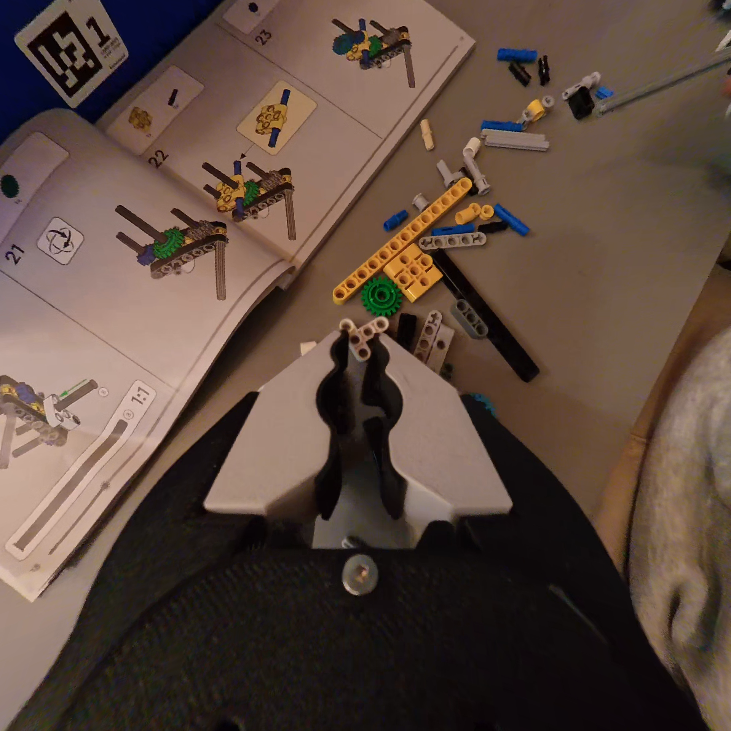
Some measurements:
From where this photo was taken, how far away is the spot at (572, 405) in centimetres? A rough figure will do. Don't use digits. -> Seventeen centimetres
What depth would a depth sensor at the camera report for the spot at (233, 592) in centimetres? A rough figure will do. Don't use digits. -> Five centimetres
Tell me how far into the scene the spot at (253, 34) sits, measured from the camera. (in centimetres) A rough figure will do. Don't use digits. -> Seventeen centimetres
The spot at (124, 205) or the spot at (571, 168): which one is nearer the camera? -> The spot at (124, 205)
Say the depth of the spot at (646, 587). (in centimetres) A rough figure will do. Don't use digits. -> Seventeen centimetres
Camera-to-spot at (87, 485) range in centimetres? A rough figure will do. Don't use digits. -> Thirteen centimetres
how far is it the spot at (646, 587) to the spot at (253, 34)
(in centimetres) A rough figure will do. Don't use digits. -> Thirty-eight centimetres
